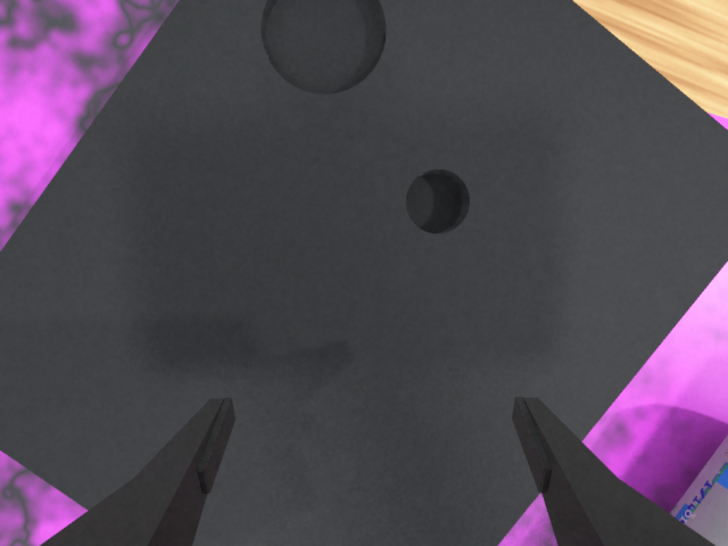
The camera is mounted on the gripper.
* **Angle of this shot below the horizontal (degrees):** 85
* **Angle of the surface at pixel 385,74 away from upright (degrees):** 90
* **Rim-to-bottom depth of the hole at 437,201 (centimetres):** 1.1
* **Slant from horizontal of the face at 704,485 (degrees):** 72
